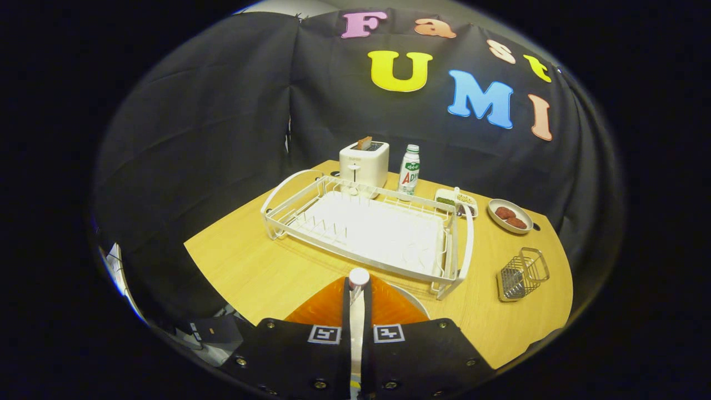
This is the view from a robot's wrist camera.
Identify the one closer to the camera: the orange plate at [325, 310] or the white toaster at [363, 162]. orange plate
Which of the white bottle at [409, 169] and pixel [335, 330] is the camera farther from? white bottle at [409, 169]
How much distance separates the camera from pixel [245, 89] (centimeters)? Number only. 57.9
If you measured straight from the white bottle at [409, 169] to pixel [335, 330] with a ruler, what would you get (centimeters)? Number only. 50.6
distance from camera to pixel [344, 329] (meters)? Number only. 0.068
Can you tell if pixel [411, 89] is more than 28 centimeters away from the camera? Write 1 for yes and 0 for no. 1
